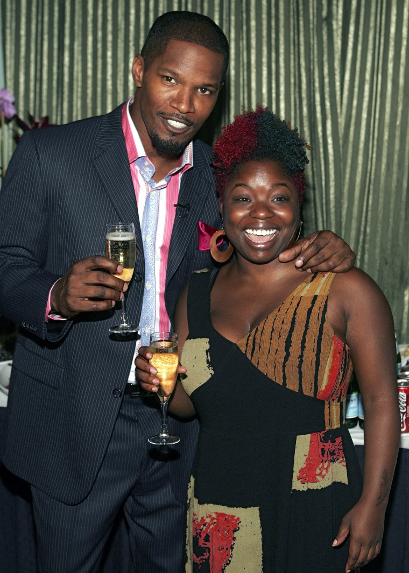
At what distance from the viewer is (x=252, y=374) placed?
1.95 metres

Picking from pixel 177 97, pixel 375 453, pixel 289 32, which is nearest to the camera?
pixel 375 453

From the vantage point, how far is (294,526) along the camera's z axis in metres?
1.88

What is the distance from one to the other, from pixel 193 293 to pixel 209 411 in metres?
0.39

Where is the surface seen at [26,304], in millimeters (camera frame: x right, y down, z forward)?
(-549, 56, 2117)

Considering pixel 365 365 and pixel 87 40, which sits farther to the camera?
pixel 87 40

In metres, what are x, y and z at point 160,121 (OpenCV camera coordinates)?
(-0.14, -0.54, 2.23)

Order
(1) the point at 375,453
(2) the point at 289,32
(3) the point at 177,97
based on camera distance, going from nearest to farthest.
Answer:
1. (1) the point at 375,453
2. (3) the point at 177,97
3. (2) the point at 289,32

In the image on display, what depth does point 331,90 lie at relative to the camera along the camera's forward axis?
3.82 meters

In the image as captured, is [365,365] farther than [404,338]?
No

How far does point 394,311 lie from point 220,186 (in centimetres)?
208

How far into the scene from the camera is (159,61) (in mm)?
2238

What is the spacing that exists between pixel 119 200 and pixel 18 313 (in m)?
0.48

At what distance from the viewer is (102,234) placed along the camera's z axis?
217cm

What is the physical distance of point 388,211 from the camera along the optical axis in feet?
12.8

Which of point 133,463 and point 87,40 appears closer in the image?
point 133,463

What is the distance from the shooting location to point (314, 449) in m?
1.89

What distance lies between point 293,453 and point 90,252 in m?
0.87

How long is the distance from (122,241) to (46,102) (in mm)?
2531

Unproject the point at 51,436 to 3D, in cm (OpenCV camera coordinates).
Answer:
(-50, 49, 223)

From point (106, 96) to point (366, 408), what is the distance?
2.84m

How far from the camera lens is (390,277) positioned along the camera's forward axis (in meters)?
3.98

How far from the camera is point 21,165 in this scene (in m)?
2.18
